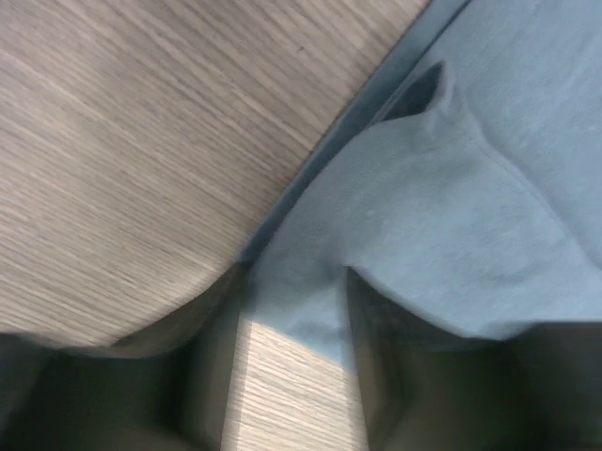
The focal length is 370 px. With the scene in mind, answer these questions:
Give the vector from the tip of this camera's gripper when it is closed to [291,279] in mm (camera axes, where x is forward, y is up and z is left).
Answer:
(6, -4, 1)

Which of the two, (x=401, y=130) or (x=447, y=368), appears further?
(x=401, y=130)

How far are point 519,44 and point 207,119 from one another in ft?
0.396

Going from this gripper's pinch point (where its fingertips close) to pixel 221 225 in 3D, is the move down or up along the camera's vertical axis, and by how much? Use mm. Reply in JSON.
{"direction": "up", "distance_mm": 19}

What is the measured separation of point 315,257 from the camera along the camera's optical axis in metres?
0.154

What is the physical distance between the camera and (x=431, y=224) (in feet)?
0.519

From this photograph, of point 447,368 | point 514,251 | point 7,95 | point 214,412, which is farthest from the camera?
point 514,251

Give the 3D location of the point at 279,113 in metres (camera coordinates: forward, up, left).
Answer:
(0.136, 0.042, 0.008)

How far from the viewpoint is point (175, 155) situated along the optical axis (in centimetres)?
13.6

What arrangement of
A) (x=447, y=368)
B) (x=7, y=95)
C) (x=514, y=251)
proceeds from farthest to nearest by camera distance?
1. (x=514, y=251)
2. (x=7, y=95)
3. (x=447, y=368)

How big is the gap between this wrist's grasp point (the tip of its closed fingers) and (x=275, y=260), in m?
0.010

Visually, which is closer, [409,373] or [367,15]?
[409,373]

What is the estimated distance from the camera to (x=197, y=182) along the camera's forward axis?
0.141m

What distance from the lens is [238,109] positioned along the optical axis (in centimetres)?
13.3

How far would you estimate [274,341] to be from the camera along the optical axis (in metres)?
0.177

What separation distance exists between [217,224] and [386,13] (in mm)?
99

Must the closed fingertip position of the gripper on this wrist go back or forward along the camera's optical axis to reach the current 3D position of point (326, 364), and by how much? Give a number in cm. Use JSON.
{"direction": "forward", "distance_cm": 3.9}

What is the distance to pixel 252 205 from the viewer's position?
148 millimetres

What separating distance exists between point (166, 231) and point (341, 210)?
0.232 ft

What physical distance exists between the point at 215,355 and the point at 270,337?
94 millimetres

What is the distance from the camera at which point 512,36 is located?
0.137m

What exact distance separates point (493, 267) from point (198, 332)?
14.3 cm

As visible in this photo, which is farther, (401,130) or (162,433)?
(401,130)

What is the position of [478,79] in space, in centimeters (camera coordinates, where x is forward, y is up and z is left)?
(14.1, 5.7, -6.8)

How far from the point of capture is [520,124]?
15.2 cm

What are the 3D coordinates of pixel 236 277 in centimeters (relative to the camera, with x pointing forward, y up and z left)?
(12.5, -1.7, 2.2)

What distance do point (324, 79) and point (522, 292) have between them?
13.9 cm
